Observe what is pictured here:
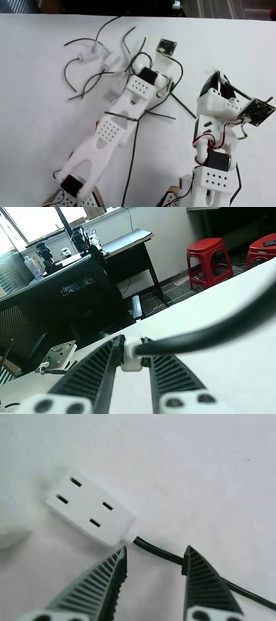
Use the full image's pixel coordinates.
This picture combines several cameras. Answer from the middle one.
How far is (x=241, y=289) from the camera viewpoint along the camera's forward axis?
0.442 m

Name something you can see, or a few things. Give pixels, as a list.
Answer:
- small white plug (130, 357)
- thick black cable (207, 332)

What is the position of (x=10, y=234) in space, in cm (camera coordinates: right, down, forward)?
(-109.9, -63.4, 162.2)

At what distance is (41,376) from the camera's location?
1.489 feet

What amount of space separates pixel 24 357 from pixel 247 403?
680mm

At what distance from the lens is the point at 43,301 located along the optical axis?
50.2cm

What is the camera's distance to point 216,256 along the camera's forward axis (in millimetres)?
1793

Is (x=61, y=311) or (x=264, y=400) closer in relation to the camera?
(x=264, y=400)

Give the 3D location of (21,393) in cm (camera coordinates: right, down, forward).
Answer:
(-26.4, 18.2, 42.7)

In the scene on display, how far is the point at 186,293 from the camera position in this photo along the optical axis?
1.830m

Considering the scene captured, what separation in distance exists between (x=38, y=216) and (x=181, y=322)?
175.1 centimetres

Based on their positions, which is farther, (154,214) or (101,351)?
(154,214)

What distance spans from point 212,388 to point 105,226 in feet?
5.764

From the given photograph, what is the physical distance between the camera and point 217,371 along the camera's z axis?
29.3cm

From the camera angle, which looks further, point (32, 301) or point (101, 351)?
point (32, 301)

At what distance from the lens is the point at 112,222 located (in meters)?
1.743

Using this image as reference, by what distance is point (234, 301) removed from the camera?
416 mm

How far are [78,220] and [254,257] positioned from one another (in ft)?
4.504
